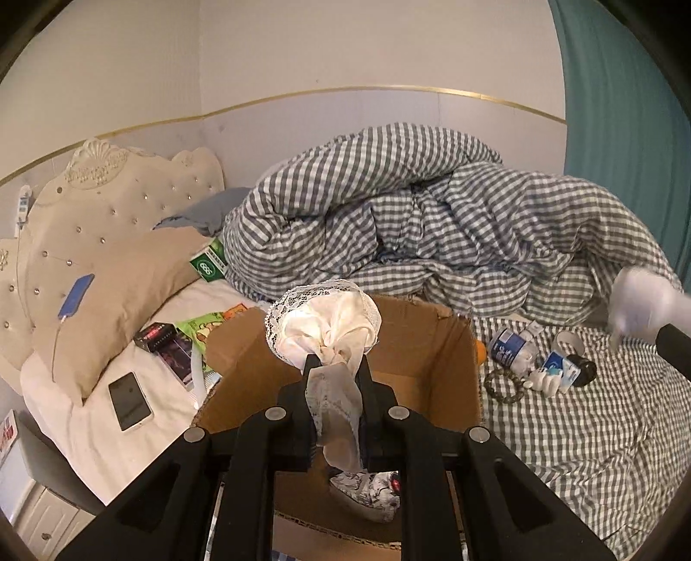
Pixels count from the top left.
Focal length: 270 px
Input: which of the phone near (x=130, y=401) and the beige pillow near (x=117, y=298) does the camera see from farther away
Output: The beige pillow.
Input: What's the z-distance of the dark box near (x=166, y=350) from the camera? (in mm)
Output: 460 millimetres.
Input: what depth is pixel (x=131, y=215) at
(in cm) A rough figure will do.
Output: 86 centimetres.
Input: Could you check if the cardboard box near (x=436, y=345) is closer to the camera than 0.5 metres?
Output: Yes.
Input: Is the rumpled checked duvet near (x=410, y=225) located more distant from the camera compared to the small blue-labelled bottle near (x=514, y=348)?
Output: Yes.
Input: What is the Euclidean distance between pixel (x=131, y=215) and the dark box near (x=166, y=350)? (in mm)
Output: 801 millimetres.
